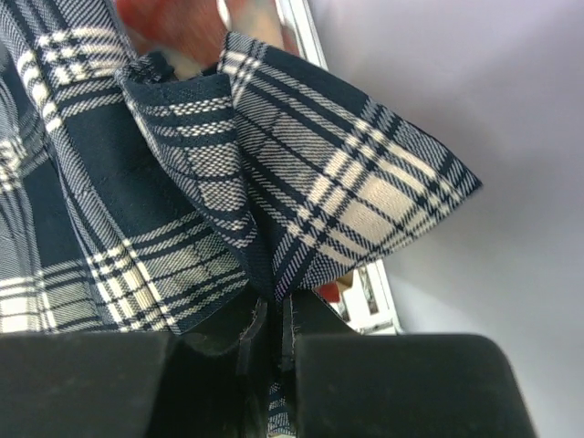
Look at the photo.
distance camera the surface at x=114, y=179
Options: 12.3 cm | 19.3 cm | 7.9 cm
12.3 cm
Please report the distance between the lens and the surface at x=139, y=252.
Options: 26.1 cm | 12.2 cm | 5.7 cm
12.2 cm
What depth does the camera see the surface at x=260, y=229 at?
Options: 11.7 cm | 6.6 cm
11.7 cm
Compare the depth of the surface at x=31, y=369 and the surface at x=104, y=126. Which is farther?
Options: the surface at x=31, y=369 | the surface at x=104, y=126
the surface at x=104, y=126
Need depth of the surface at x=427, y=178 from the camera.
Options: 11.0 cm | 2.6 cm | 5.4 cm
11.0 cm
